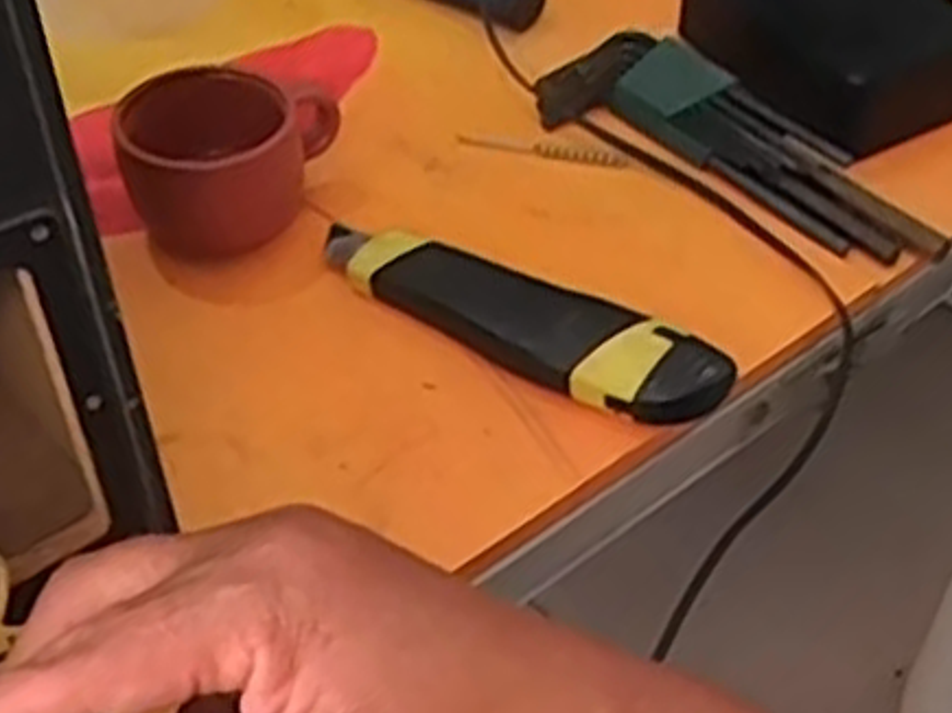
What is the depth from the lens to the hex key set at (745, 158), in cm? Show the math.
Opposite edges: (544, 75), (946, 250)
Actual size parallel to the image plane ≈ 17.5 cm
Apparent size = √((946 - 544)² + (250 - 75)²) = 438 px
Focal length ≈ 1340 px
Distance from the camera = focal length × actual size / apparent size = 1340 × 17.5 / 438 = 53.5 cm
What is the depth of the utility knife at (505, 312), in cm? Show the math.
Opposite edges: (324, 246), (724, 400)
Actual size parallel to the image plane ≈ 15.1 cm
Apparent size = √((724 - 324)² + (400 - 246)²) = 429 px
Distance from the camera = focal length × actual size / apparent size = 1340 × 15.1 / 429 = 47.2 cm
